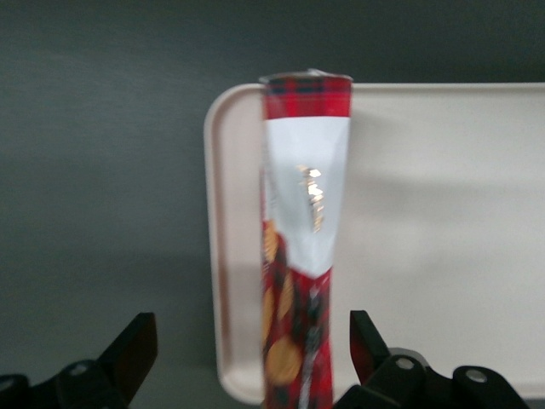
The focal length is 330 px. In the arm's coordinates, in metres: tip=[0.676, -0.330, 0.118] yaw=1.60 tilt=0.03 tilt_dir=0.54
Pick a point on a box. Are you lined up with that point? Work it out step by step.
Box: at (301, 247)
Spot straight below the gripper: (257, 247)
Error right in the picture ≈ 0.023 m
Error up in the picture ≈ 0.039 m
Picture right, in the arm's axes = (cos(yaw), sin(yaw)) = (cos(1.60), sin(1.60)) = (-0.029, 1.000)
Picture up, in the arm's axes = (-sin(yaw), cos(yaw)) = (-1.000, -0.029)
Move = error right · picture right + error up · picture up = 0.023 · (-0.029, 1.000) + 0.039 · (-1.000, -0.029) = (-0.040, 0.022) m
New position = tip + move = (0.676, -0.330) + (-0.040, 0.022) = (0.636, -0.308) m
Distance to move = √((-0.040)² + 0.022²) = 0.046 m
Lined up (within 0.02 m)? 0.046 ≥ 0.02, so no
